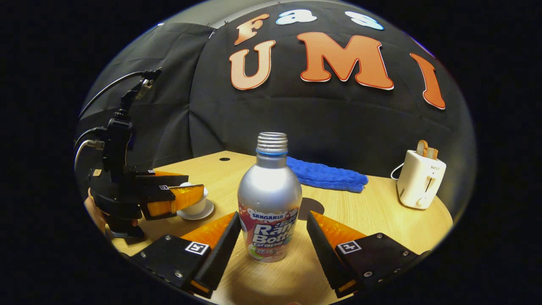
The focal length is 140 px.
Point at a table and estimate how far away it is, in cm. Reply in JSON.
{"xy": [372, 211], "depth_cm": 26.5}
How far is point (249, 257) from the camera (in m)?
0.158
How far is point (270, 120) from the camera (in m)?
0.593
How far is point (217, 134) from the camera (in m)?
0.809
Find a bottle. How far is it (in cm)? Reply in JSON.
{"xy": [269, 203], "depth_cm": 10.4}
